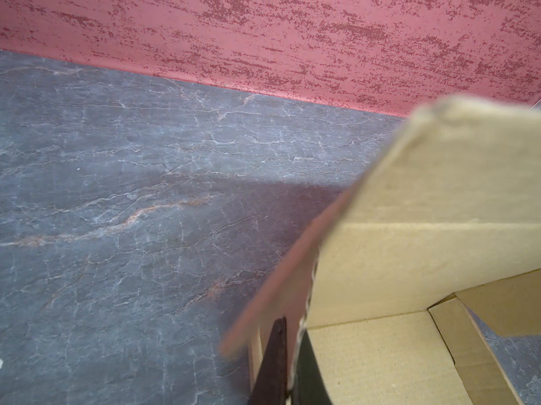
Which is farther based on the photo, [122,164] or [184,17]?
[184,17]

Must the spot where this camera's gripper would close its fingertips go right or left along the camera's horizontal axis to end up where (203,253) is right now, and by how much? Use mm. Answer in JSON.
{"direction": "left", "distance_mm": 75}

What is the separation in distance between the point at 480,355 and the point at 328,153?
0.949 ft

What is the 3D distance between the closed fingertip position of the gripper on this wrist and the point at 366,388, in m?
0.162

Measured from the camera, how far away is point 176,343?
19.3cm

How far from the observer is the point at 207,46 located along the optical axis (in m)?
0.406

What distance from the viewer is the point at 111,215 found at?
250 millimetres

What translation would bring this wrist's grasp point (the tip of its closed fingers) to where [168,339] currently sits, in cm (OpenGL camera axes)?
(-8.9, -5.4, -10.0)

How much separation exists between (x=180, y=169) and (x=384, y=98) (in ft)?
1.475

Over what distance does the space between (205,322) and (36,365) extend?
11.2cm

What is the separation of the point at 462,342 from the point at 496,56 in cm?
54.4

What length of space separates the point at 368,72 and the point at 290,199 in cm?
32.9

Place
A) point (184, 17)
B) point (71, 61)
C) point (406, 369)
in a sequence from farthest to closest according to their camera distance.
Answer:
1. point (71, 61)
2. point (184, 17)
3. point (406, 369)

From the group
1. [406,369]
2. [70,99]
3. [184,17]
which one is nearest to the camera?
[406,369]

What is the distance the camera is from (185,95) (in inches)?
15.54

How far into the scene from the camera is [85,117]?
0.326 m

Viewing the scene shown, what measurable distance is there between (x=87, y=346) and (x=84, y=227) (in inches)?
4.11

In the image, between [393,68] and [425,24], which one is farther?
[393,68]

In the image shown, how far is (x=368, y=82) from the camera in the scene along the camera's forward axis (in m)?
0.461

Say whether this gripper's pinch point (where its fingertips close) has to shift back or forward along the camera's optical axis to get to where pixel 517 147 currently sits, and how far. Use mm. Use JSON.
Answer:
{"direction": "back", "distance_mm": 51}

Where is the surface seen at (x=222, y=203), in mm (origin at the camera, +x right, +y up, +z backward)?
(-56, -1, -280)

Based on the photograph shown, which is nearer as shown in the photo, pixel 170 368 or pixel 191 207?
pixel 170 368

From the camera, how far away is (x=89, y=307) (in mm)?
200

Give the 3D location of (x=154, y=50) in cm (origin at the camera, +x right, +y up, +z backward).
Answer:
(-19.8, 24.6, -41.0)

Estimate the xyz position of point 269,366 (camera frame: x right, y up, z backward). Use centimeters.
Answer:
(0.0, -4.6, -6.9)

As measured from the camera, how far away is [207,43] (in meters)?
0.403

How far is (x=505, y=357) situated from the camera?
0.225 m
